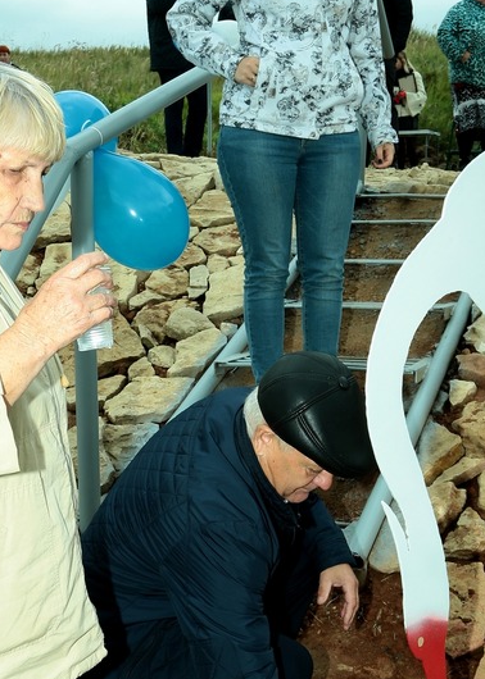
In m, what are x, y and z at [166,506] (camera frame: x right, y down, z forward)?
(-0.16, 0.35, 2.29)

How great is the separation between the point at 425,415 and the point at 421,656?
1.96m

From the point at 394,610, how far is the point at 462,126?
14.6 ft

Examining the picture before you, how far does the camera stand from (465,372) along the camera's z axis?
4234mm

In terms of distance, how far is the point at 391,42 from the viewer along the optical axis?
5.98 metres

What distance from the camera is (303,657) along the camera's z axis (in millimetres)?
2743

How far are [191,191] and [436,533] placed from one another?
178 inches

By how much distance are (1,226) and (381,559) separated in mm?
1918

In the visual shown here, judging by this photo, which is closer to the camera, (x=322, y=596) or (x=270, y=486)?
(x=270, y=486)

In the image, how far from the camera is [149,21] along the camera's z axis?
7.16 m

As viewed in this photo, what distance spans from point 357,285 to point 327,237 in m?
1.34

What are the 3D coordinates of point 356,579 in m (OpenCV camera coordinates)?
(0.29, 0.62, 2.84)

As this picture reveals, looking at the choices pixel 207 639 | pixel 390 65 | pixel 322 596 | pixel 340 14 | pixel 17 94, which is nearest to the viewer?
pixel 17 94

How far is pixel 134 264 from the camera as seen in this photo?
10.1 ft

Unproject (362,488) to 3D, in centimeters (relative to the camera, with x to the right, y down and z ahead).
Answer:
(40, 50, 371)

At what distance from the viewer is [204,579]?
216 cm

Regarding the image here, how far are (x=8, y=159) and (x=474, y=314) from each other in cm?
327

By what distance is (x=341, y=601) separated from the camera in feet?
10.6

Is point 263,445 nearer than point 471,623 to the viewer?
Yes

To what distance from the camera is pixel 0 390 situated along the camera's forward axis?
147 cm

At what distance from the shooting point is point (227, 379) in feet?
14.1

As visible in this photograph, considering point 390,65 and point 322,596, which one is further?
point 390,65

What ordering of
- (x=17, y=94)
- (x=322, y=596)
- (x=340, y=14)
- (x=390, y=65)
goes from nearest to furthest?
1. (x=17, y=94)
2. (x=322, y=596)
3. (x=340, y=14)
4. (x=390, y=65)
